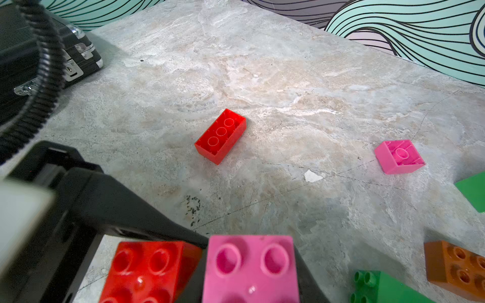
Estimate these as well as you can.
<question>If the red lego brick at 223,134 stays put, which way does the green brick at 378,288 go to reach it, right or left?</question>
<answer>left</answer>
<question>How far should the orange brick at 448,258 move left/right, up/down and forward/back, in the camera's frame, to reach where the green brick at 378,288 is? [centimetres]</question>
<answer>left: 7.6, down: 0.7, back: 2.1</answer>
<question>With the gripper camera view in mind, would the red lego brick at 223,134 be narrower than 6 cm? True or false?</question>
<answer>True</answer>
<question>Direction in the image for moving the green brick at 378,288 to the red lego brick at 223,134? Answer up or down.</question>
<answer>up</answer>
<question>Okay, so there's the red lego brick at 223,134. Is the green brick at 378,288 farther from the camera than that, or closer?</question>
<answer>closer</answer>
